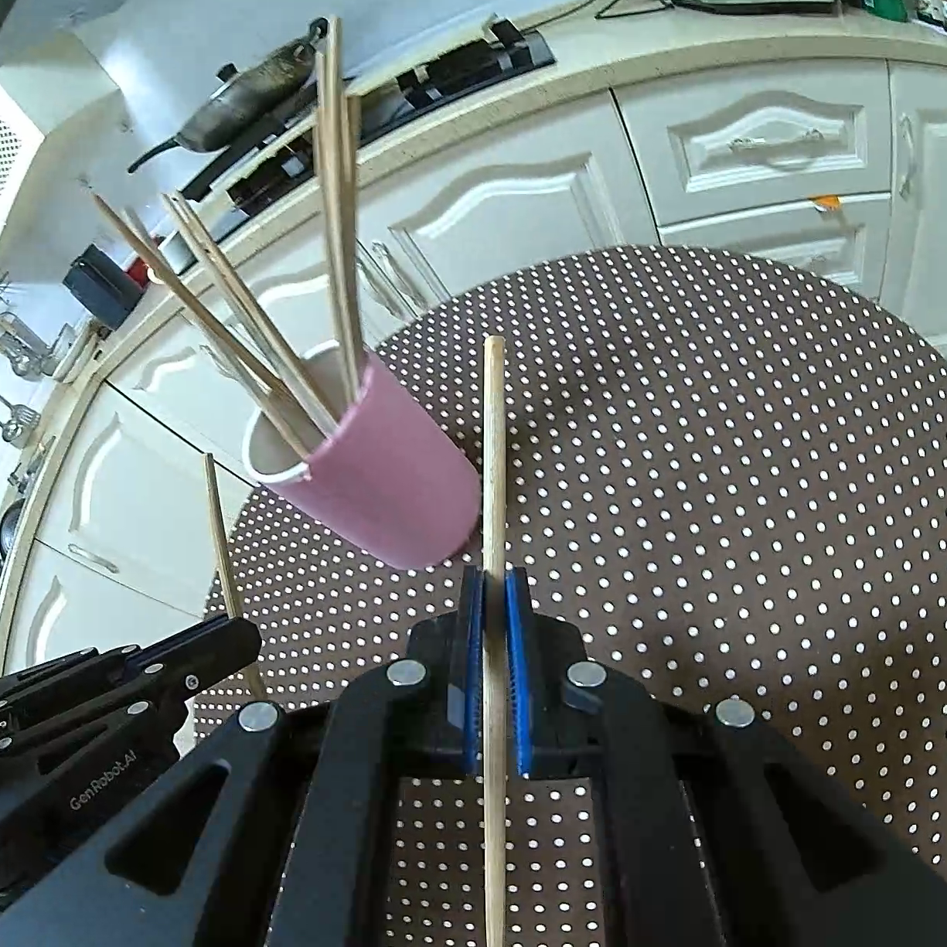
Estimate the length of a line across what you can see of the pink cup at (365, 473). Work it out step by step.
True span ≈ 7.2 cm
Opposite edges: (315, 519), (429, 416)
Span in pixels = √((429 - 315)² + (519 - 416)²) = 154 px
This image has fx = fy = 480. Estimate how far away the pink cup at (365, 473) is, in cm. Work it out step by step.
Distance from the camera = focal length · true span / span in pixels = 480 · 7.2 / 154 = 22.4 cm
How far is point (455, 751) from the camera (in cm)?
6.5
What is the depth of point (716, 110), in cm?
40.3
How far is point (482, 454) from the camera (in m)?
0.283
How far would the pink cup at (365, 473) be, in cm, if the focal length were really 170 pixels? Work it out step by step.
Distance from the camera = focal length · true span / span in pixels = 170 · 7.2 / 154 = 7.9 cm
